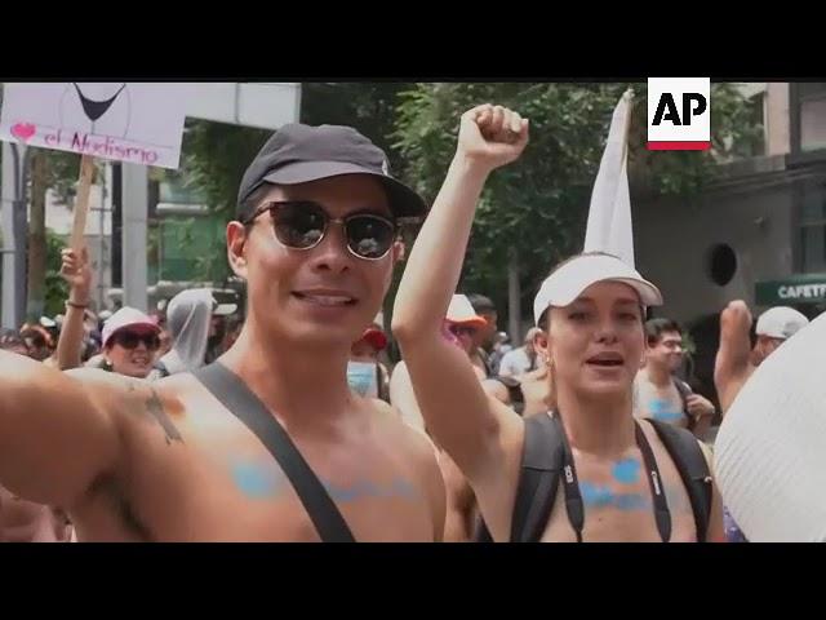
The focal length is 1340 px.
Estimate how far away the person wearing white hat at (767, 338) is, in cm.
302.9
